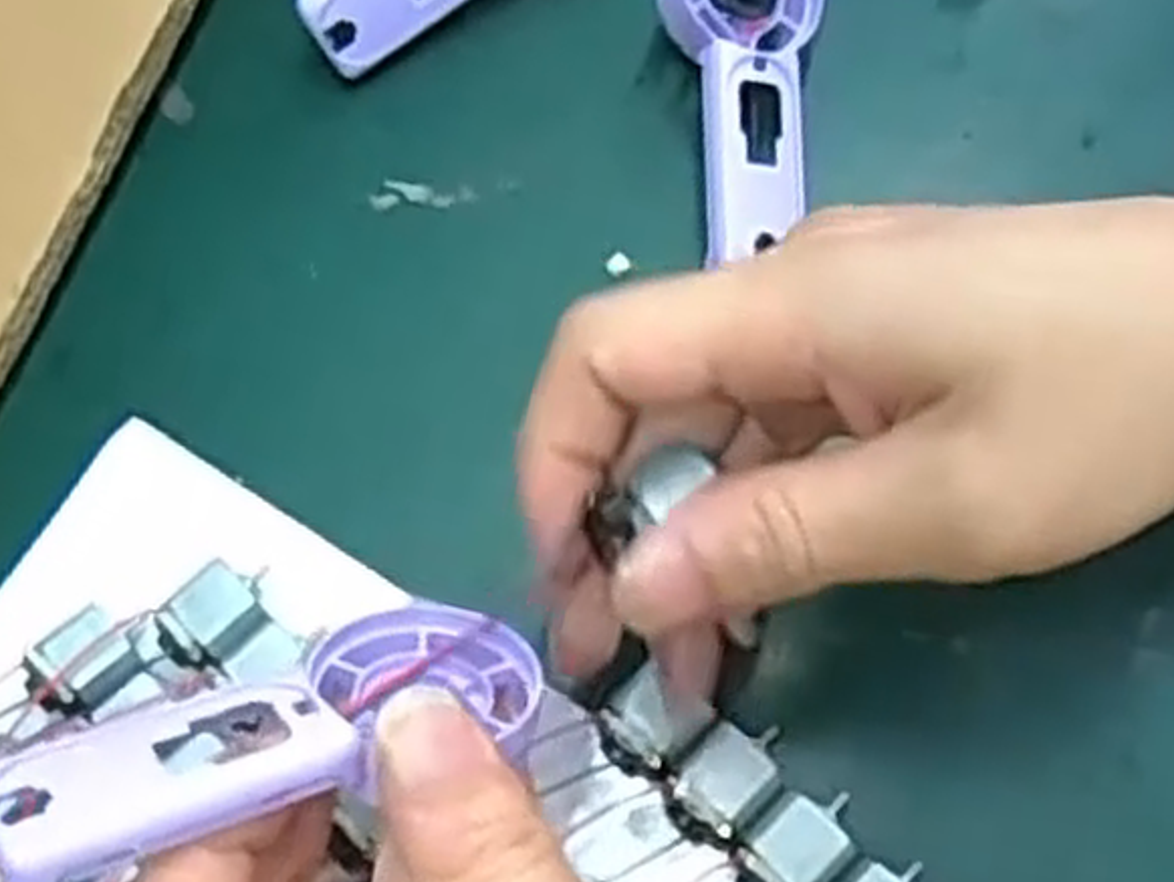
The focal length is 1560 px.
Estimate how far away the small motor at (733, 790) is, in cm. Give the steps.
Edges: (761, 743), (688, 821)
Physical size ≈ 2.3 cm
Size in the image = √((761 − 688)² + (821 − 743)²) = 107 px
Depth = focal length × physical size / size in the image = 1560 × 2.3 / 107 = 33.5 cm
